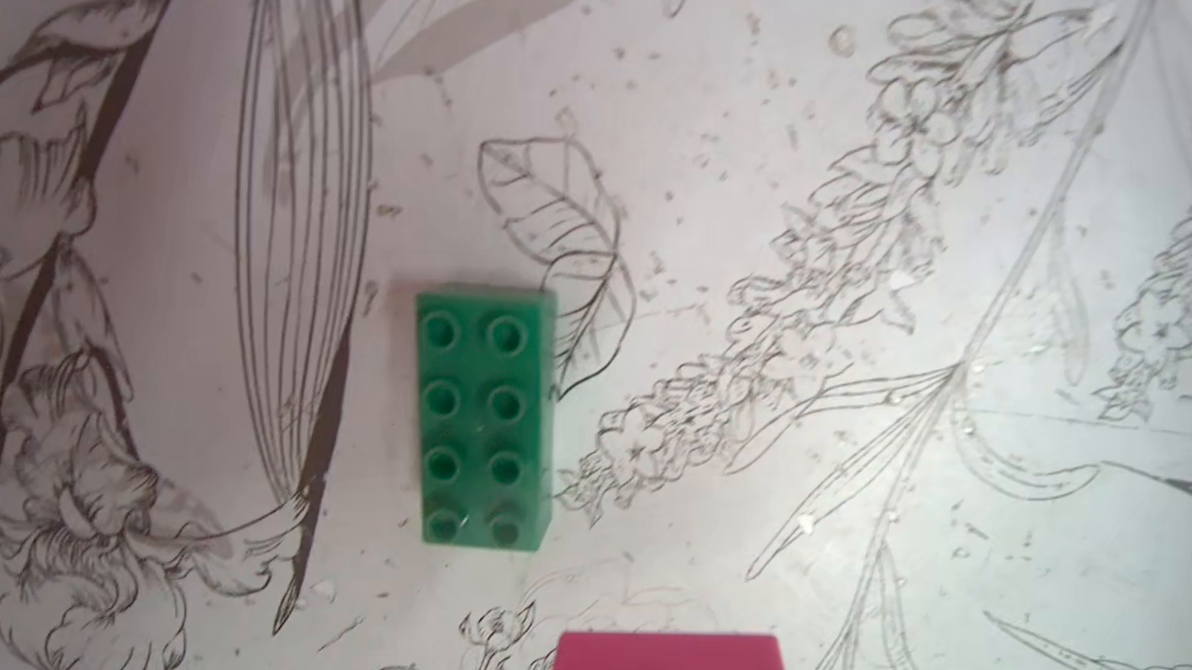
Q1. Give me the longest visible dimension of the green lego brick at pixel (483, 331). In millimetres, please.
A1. 63

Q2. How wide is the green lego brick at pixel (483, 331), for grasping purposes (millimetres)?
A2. 33

